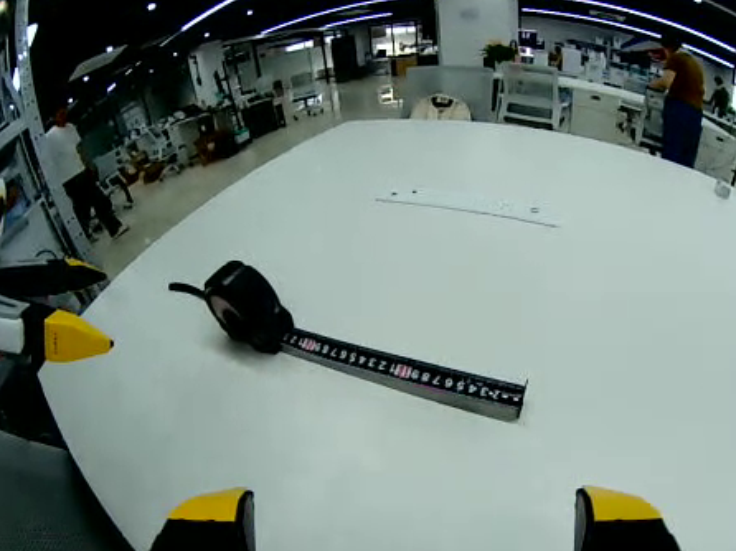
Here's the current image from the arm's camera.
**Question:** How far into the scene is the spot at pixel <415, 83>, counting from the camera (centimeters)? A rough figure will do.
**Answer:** 159 centimeters.

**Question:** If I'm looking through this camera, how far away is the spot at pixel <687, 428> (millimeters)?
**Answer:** 182 millimeters.

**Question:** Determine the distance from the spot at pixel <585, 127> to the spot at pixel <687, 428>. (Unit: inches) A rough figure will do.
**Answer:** 129 inches.

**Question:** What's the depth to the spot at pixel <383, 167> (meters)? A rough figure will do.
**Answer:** 0.71 meters.

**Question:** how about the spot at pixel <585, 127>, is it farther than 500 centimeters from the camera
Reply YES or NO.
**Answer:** NO.

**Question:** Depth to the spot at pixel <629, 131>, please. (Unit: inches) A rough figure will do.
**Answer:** 93 inches.

